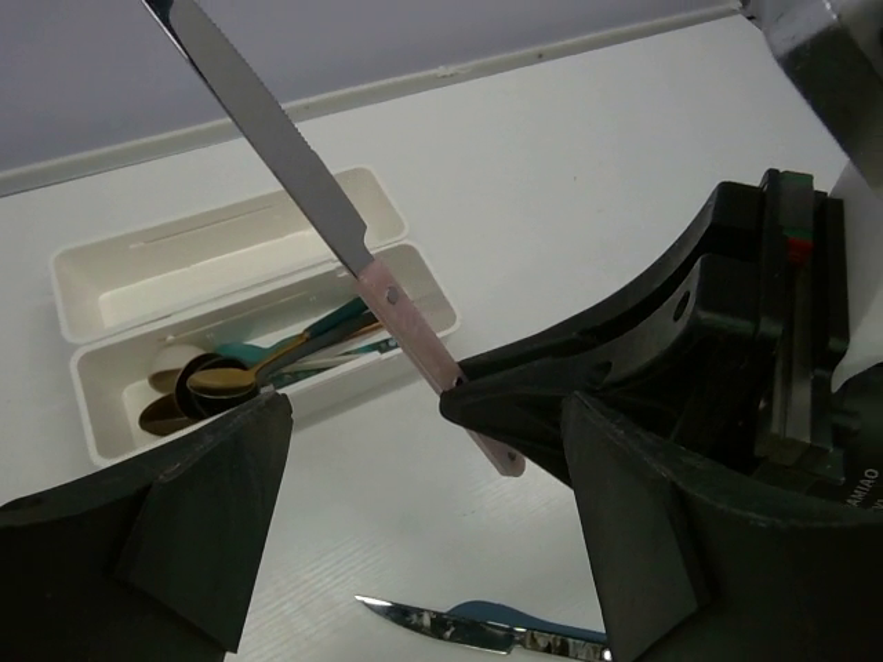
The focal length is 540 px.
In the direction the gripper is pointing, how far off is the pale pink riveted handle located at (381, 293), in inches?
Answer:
1.6 inches
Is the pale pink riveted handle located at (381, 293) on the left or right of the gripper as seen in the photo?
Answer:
Left
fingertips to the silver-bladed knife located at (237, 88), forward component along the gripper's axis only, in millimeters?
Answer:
56 millimeters
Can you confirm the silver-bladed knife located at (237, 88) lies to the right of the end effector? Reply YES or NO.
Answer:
NO
